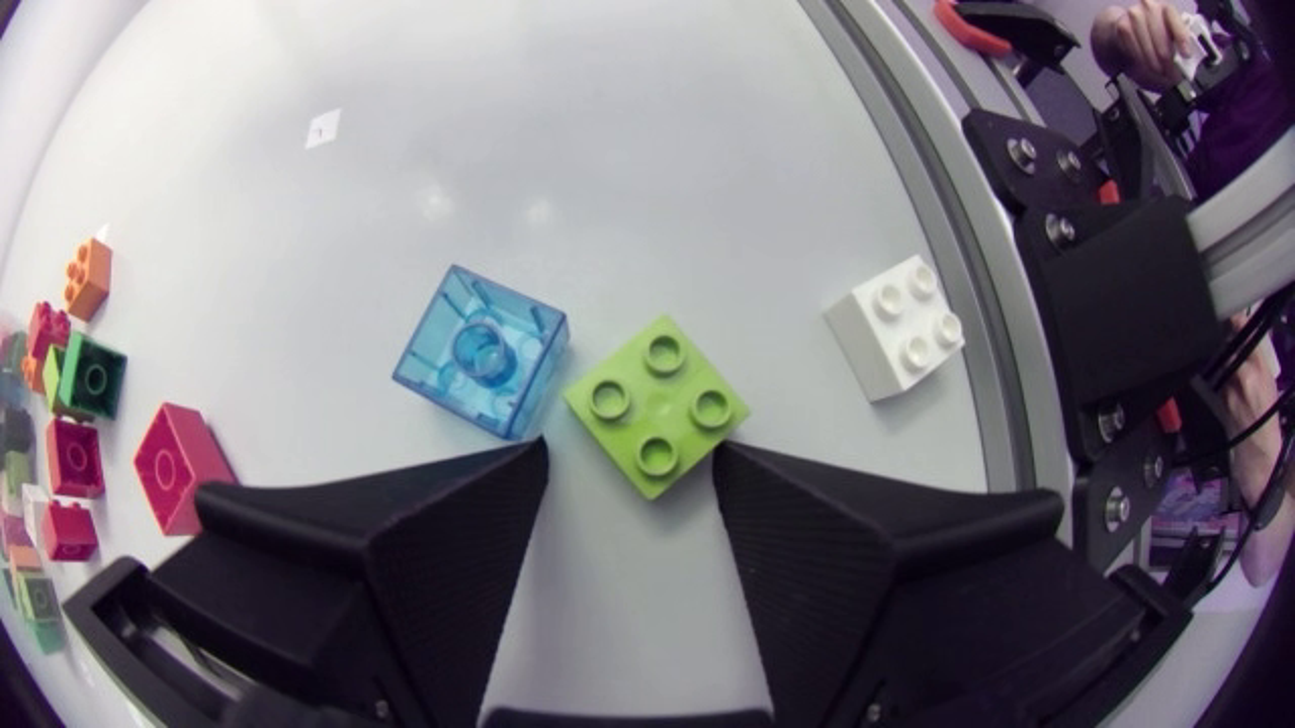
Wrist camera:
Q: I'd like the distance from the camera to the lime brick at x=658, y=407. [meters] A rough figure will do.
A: The depth is 0.10 m.
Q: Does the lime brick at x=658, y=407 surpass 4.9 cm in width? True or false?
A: False
